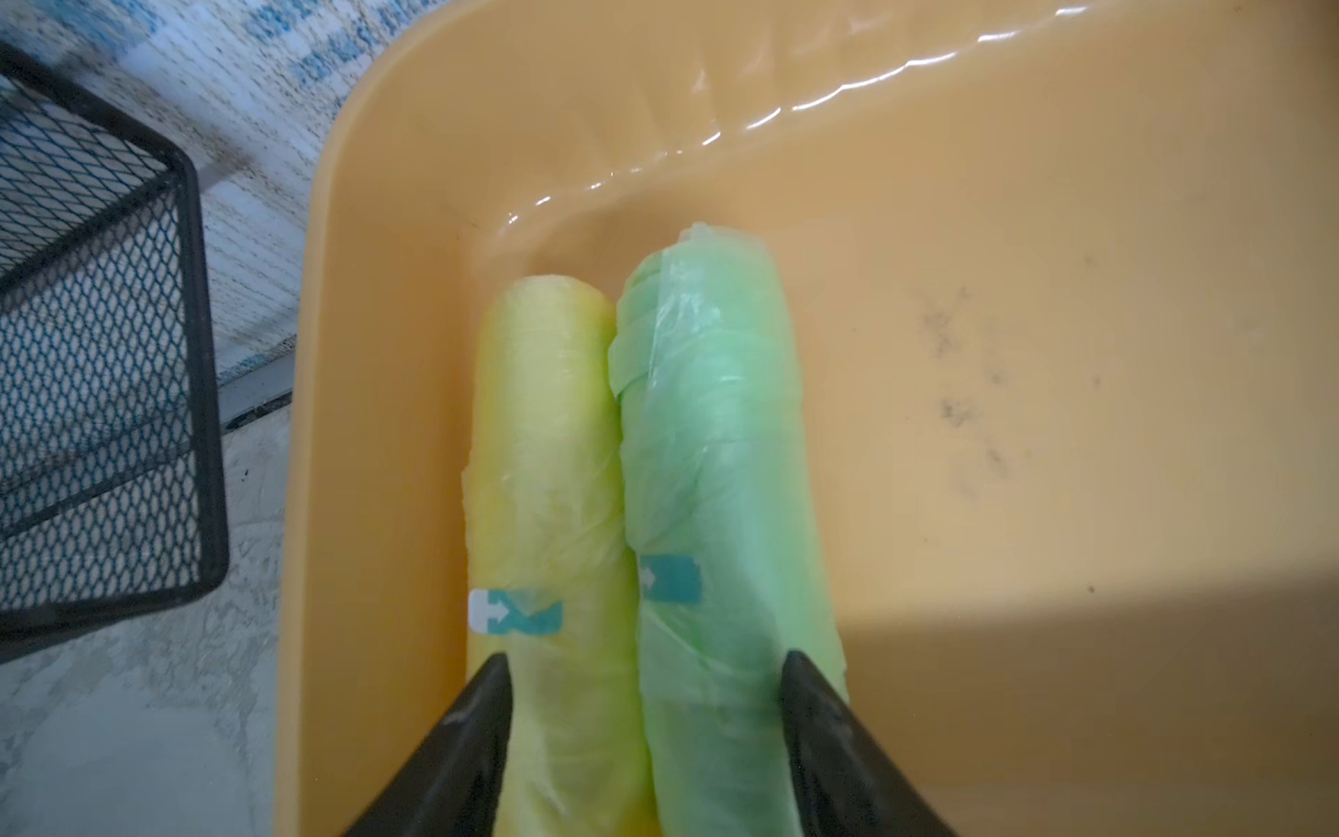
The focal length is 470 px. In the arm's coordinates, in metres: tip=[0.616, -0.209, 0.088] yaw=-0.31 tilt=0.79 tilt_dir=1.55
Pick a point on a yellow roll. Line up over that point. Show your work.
Yellow roll: at (551, 559)
Where the gripper would land: (647, 670)
Offset right in the image ≈ -0.019 m
Offset up in the image ≈ 0.020 m
Image right, in the arm's axes = (cos(yaw), sin(yaw)) = (cos(-0.31), sin(-0.31)) = (0.952, -0.305)
Image up, in the arm's axes = (-sin(yaw), cos(yaw)) = (0.305, 0.952)
Move = offset right × image right + offset up × image up = -0.019 × (0.952, -0.305) + 0.020 × (0.305, 0.952) = (-0.012, 0.025) m
Goal = tip + move = (0.616, -0.209) + (-0.012, 0.025) = (0.604, -0.184) m
Distance to move = √((-0.012)² + 0.025²) = 0.028 m
Lined up already (within 0.02 m)? 0.028 ≥ 0.02, so no
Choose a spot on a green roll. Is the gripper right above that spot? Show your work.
Green roll: at (704, 364)
Where the gripper would land: (647, 670)
Offset right in the image ≈ 0.016 m
Offset up in the image ≈ 0.056 m
Image right, in the arm's axes = (cos(yaw), sin(yaw)) = (cos(-0.31), sin(-0.31)) = (0.952, -0.305)
Image up, in the arm's axes = (-sin(yaw), cos(yaw)) = (0.305, 0.952)
Move = offset right × image right + offset up × image up = 0.016 × (0.952, -0.305) + 0.056 × (0.305, 0.952) = (0.032, 0.048) m
Goal = tip + move = (0.616, -0.209) + (0.032, 0.048) = (0.648, -0.161) m
Distance to move = √(0.032² + 0.048²) = 0.058 m
Lined up (within 0.02 m)? 0.058 ≥ 0.02, so no
